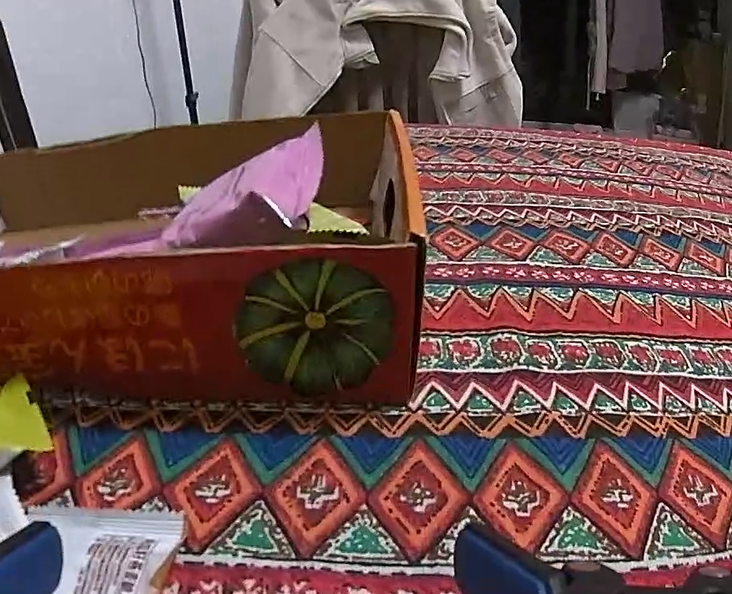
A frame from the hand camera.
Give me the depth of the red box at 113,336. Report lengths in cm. Roughly 22.2 cm
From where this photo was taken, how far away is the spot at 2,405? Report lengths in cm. Roughly 20.0 cm
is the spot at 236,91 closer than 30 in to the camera No
